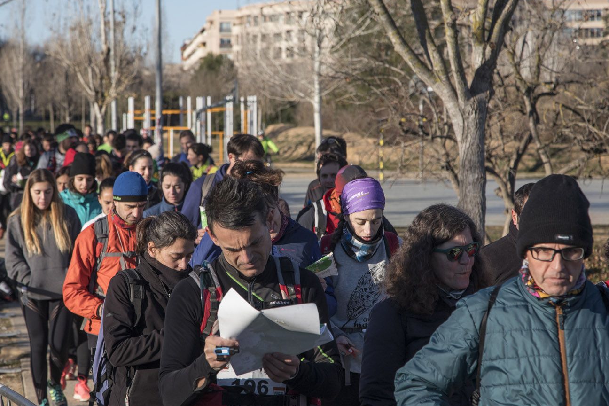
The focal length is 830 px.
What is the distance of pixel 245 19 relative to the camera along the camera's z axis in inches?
1667

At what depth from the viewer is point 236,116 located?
4099cm

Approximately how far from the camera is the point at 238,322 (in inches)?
103

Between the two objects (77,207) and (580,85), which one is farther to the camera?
(580,85)

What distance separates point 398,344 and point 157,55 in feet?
58.7

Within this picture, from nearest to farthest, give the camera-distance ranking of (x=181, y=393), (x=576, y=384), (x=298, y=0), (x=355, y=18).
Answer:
(x=576, y=384) → (x=181, y=393) → (x=298, y=0) → (x=355, y=18)

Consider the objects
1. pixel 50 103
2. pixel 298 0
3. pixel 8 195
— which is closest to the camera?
pixel 298 0

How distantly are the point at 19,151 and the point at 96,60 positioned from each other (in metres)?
18.0

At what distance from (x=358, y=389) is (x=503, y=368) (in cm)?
217

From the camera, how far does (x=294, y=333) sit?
267cm

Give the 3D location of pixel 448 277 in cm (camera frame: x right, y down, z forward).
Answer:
(55, 28, 315)

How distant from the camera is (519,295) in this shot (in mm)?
2451

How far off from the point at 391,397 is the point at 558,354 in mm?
806

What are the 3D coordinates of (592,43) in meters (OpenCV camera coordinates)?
(5.10, -2.82, 14.81)

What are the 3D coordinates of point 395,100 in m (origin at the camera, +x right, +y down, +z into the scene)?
(1.41, -1.59, 12.90)

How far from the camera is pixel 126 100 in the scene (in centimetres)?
4840

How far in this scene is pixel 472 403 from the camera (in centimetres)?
294

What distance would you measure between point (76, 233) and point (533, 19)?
877 centimetres

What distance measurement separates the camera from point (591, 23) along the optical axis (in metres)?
17.2

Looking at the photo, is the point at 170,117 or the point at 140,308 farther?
the point at 170,117

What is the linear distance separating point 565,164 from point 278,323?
13.7 meters

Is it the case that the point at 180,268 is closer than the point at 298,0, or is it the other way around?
the point at 180,268

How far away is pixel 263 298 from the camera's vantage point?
10.0 feet
